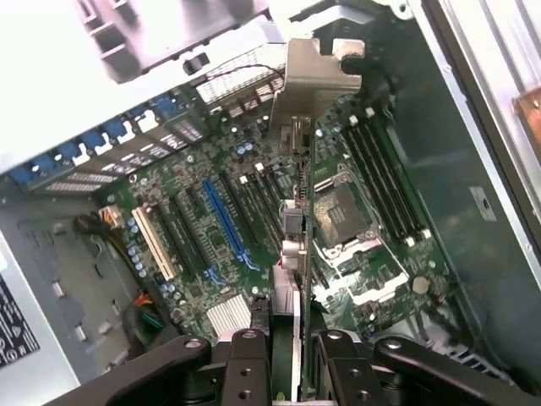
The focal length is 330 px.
How far back from the lens is point (53, 318)?
(A) 457 millimeters (B) 238 millimeters
(B)
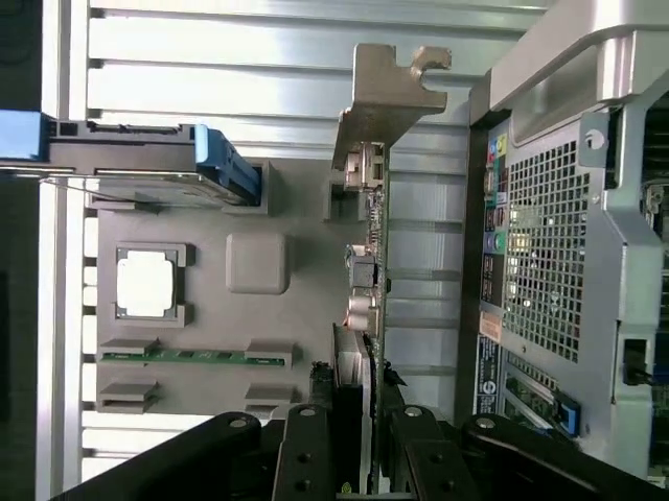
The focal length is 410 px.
How far back from the lens is the gpu at (372, 272)?
(A) 144 millimeters (B) 667 millimeters (C) 240 millimeters (D) 400 millimeters
(A)
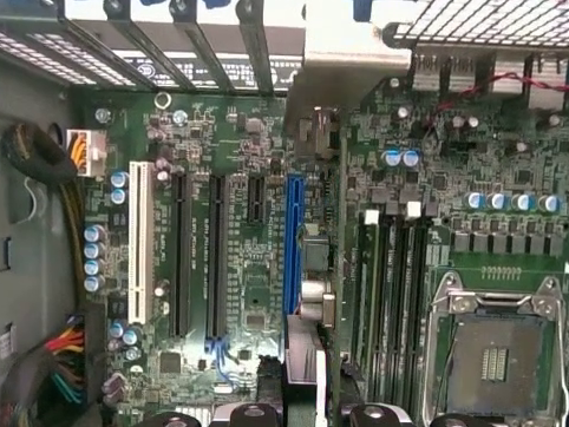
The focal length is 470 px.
How far back from the lens is the gpu at (306, 376)?
(A) 127 millimeters (B) 27 millimeters (C) 58 millimeters (D) 278 millimeters
(A)
